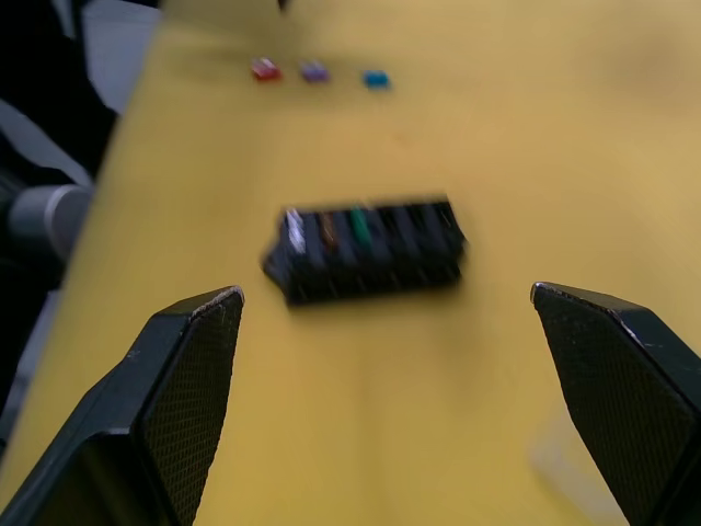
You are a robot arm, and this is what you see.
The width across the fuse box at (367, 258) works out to 0.045m.
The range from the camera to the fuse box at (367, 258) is 0.202m.
